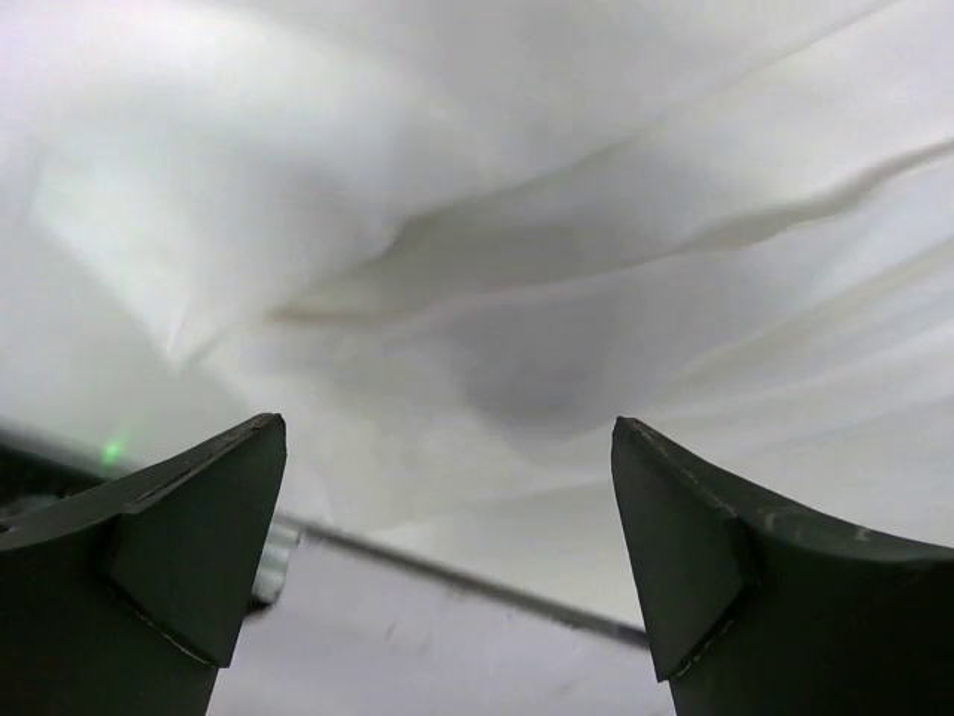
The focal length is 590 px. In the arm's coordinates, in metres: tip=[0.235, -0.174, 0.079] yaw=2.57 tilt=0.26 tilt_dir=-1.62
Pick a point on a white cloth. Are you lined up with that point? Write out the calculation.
White cloth: at (455, 234)
Going straight down, the gripper lands at: (478, 291)
Offset right in the image: about -0.007 m
Offset up in the image: about 0.020 m
Image right, in the arm's axes = (cos(yaw), sin(yaw)) = (cos(2.57), sin(2.57)) = (-0.841, 0.541)
Image up, in the arm's axes = (-sin(yaw), cos(yaw)) = (-0.541, -0.841)
Move = offset right * image right + offset up * image up = -0.007 * (-0.841, 0.541) + 0.020 * (-0.541, -0.841) = (-0.005, -0.021) m
Target = tip + move = (0.235, -0.174) + (-0.005, -0.021) = (0.230, -0.195) m
Length of the move = sqrt((-0.005)^2 + (-0.021)^2) = 0.022 m
Lined up (within 0.02 m)? 0.022 >= 0.02, so no
